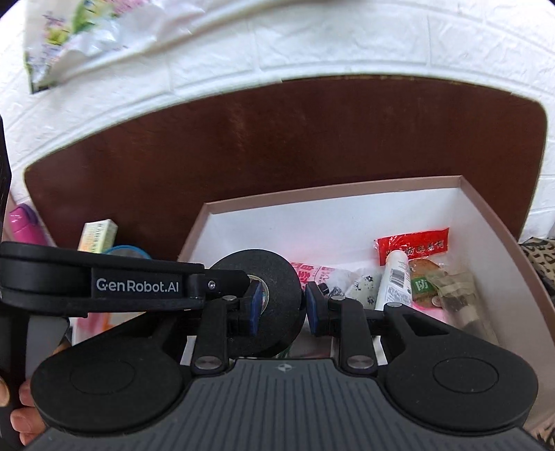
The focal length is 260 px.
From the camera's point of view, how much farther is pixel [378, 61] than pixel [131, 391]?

About 7.3 in.

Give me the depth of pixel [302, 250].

About 12.5 in.

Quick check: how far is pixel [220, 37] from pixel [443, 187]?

Just about 11.6 in.

